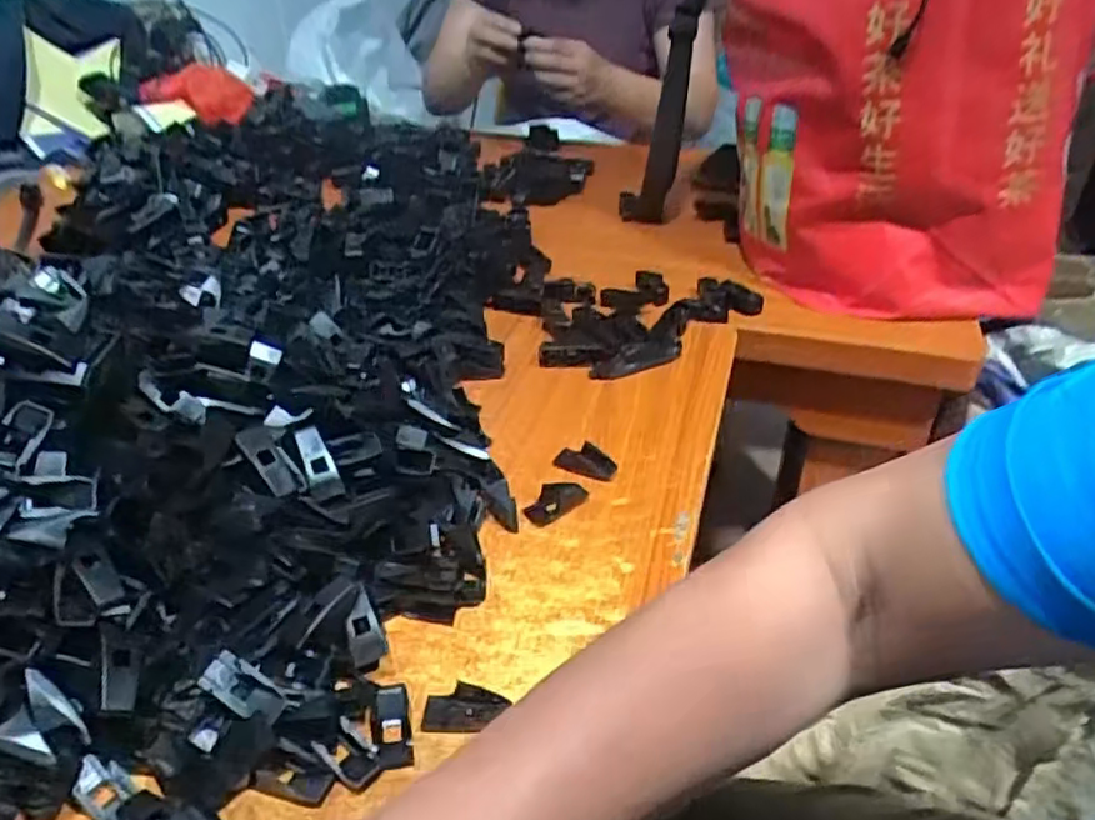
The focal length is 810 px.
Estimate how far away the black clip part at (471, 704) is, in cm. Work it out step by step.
Opposite edges: (425, 704), (510, 705)
Real size ≈ 4.1 cm
Size in the image = sqrt((510 - 425)^2 + (705 - 704)^2) = 85 px
Depth = focal length * real size / size in the image = 810 * 4.1 / 85 = 39.1 cm
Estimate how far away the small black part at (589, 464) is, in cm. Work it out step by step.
Opposite edges: (557, 454), (616, 473)
Real size ≈ 4.1 cm
Size in the image = sqrt((616 - 557)^2 + (473 - 454)^2) = 62 px
Depth = focal length * real size / size in the image = 810 * 4.1 / 62 = 53.6 cm
